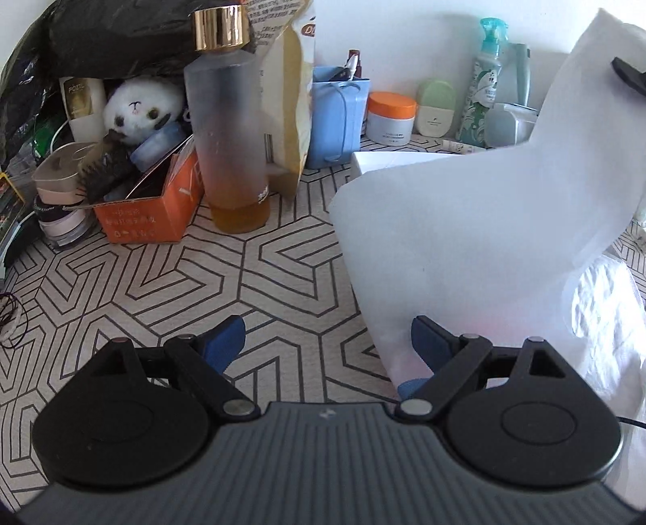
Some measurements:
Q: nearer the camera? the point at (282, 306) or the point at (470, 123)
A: The point at (282, 306)
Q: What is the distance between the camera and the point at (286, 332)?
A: 7.6 inches
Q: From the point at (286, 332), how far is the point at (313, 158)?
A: 7.8 inches
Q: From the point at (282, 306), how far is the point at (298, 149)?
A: 5.0 inches
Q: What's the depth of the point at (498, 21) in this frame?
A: 11.1 inches
